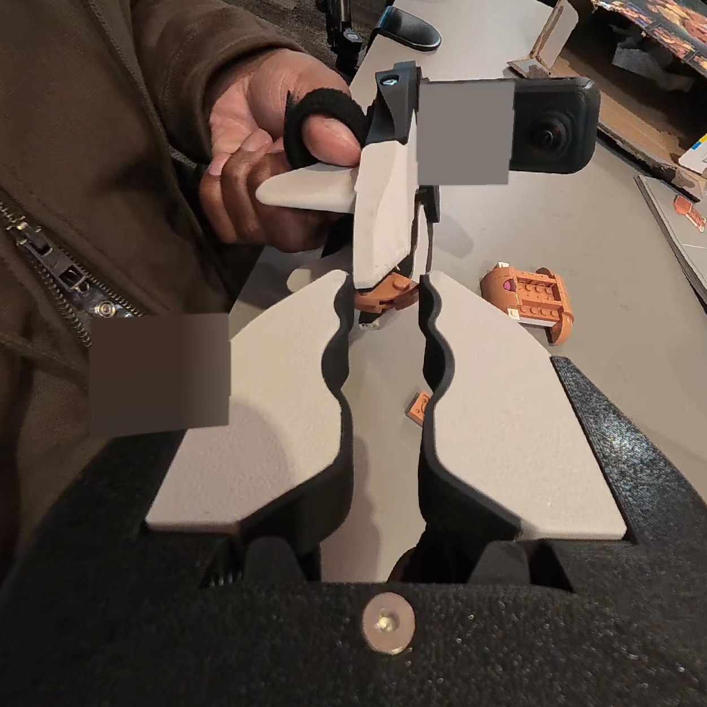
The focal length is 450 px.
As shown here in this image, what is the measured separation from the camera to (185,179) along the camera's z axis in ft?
0.961

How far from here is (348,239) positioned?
0.209 metres

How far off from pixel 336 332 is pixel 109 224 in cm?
17.1

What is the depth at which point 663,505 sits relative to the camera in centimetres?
6.6

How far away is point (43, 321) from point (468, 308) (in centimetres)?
17.7

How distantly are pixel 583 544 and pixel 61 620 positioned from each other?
2.58 inches

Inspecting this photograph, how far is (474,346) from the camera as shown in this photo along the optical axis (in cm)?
9.6

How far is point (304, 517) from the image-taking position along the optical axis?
0.242ft

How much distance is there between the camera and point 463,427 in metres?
0.079

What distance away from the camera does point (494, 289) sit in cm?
30.6

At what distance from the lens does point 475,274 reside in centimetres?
32.9

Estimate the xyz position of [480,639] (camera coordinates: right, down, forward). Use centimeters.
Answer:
(1.4, 3.0, 5.1)

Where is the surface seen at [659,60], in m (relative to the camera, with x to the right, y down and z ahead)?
(0.421, -0.402, 0.551)

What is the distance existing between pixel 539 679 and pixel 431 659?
1.1 centimetres

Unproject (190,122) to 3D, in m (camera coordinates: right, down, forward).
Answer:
(-0.095, -0.139, 0.264)

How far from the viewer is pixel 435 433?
79 millimetres
